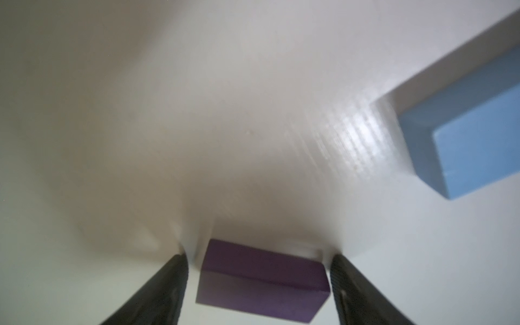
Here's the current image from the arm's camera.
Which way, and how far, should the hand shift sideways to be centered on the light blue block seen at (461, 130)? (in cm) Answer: Right 5.3 cm.
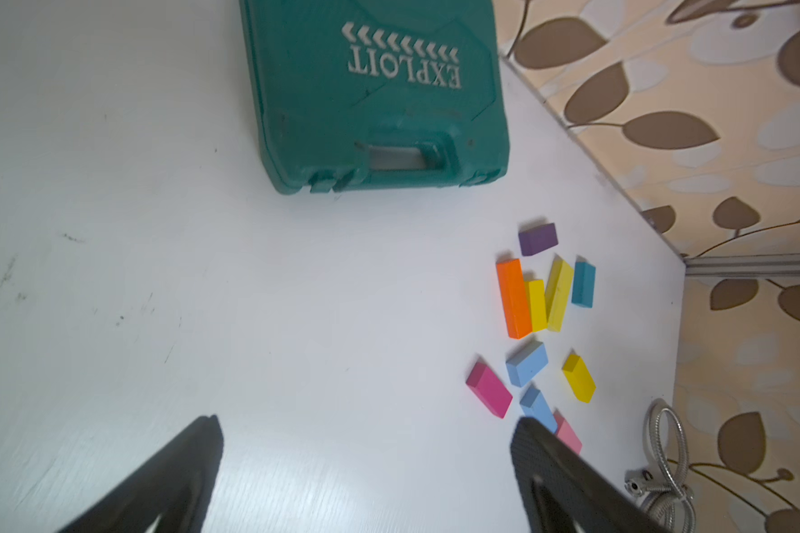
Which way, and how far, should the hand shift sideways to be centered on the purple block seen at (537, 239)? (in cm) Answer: Right 22.1 cm.
